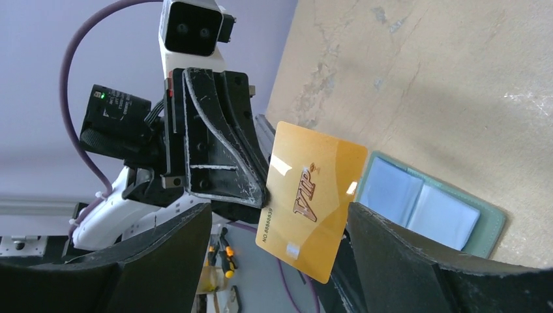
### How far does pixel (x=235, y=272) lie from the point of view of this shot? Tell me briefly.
Around 0.757 metres.

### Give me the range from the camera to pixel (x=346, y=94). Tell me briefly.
0.416 metres.

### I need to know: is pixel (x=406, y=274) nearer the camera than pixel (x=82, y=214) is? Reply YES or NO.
YES

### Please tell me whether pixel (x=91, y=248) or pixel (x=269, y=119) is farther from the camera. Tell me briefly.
Looks like pixel (x=269, y=119).

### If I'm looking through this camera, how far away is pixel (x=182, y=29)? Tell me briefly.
Estimated at 0.227 metres.

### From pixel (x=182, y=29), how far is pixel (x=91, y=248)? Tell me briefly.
Straight line: 0.381 metres.

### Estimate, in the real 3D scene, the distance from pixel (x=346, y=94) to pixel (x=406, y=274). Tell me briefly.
Somewhere around 0.366 metres.

